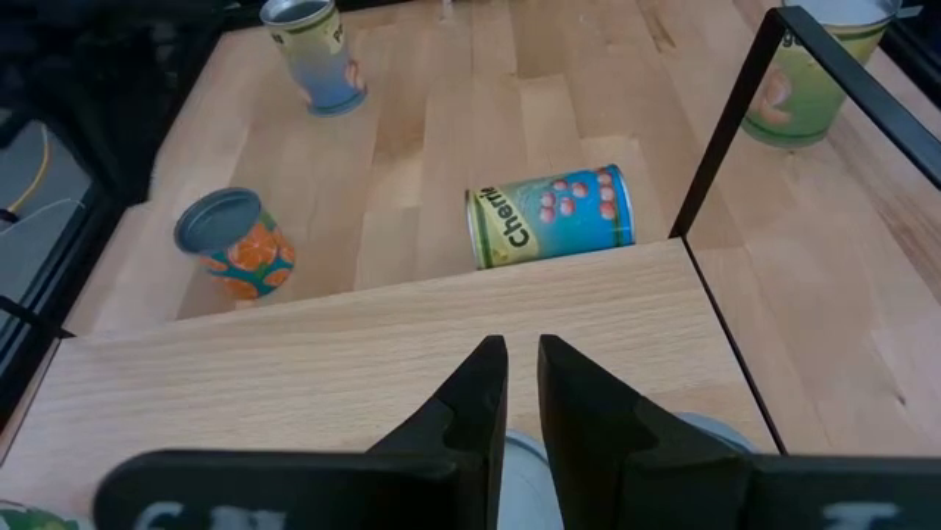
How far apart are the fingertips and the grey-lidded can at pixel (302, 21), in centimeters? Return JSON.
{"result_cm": 41.7}
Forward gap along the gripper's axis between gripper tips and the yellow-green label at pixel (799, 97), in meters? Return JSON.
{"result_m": 0.269}
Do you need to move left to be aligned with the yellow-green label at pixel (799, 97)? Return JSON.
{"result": false}
